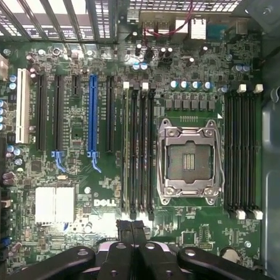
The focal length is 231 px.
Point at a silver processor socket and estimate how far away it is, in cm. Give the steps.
Location: (190, 157)
Edge pixels: (190, 127), (190, 197)
Apparent span = 197 − 127 = 70 px
True span ≈ 8.4 cm
Distance from the camera = focal length × true span / apparent span = 231 × 8.4 / 70 = 27.7 cm
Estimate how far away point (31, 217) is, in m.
0.277
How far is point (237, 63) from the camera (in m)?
0.288
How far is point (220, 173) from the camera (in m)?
0.281
